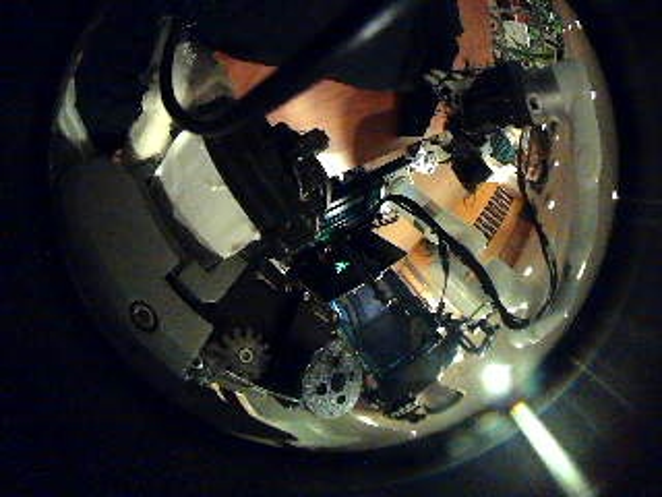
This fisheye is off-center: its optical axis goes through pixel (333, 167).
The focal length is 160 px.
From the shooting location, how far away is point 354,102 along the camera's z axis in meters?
0.227

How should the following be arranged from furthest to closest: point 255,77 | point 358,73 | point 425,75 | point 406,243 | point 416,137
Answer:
point 406,243, point 416,137, point 425,75, point 358,73, point 255,77

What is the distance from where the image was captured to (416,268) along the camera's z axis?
361.0 centimetres

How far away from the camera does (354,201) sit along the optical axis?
1.409ft

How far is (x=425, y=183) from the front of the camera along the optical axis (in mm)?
2185

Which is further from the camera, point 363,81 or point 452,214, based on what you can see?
point 452,214

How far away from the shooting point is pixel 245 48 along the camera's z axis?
11.7 cm

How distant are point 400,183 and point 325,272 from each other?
1.200 ft

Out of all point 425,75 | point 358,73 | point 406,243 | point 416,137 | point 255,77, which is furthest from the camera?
point 406,243

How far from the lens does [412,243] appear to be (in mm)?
3583

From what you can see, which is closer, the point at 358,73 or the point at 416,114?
the point at 358,73

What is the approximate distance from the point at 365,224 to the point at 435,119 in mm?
394

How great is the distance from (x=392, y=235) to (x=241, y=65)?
296.5cm

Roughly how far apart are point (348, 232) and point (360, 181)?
0.641 ft

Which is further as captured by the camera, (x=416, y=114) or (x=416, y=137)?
(x=416, y=137)

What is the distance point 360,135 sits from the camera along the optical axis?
10.33 inches

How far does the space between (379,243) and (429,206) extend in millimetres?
216

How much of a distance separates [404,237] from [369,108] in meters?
3.432

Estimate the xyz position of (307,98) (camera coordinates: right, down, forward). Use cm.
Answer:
(-3.4, -9.0, 19.3)

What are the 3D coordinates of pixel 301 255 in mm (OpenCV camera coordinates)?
(-101, 274, 443)

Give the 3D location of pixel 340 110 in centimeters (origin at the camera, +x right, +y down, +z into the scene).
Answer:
(1.0, -8.4, 22.3)

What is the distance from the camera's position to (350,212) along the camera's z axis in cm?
44.6

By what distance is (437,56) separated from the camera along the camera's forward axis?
0.243 meters
